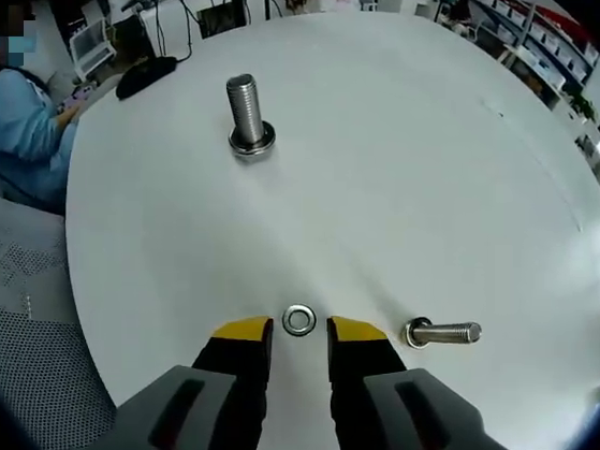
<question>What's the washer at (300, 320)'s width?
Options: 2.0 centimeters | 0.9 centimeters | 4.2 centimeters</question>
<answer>2.0 centimeters</answer>
